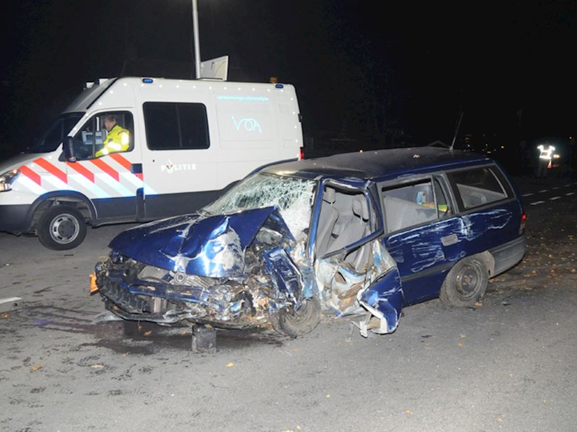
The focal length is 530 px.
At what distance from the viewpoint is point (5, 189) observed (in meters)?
8.10

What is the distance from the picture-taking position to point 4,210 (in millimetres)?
8128

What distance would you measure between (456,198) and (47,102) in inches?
1625

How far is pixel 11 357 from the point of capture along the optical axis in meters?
4.58

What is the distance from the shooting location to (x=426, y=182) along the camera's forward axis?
5.54 m

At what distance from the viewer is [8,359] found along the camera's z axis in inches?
179

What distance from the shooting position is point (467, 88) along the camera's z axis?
35.4 meters

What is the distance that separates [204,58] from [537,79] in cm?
2325

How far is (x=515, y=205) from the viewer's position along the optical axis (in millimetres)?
6025

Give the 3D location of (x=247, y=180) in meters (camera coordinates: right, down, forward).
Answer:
(-0.47, -0.41, 6.10)

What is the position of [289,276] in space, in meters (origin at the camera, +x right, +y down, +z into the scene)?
(0.01, 0.52, 4.49)

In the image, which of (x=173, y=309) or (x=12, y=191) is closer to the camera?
(x=173, y=309)

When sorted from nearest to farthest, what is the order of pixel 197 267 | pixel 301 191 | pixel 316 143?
pixel 197 267, pixel 301 191, pixel 316 143

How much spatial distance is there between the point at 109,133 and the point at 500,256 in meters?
6.16

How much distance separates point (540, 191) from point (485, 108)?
2407cm

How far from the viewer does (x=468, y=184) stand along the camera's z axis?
620 cm

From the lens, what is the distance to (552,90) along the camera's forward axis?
39379mm

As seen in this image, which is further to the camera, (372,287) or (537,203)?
(537,203)

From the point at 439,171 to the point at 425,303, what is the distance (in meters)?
1.49

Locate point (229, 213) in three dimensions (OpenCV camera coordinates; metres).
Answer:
(-0.59, -0.02, 5.28)

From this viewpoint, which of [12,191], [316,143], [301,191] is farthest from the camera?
[316,143]

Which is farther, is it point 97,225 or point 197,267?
point 97,225

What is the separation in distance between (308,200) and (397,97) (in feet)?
116
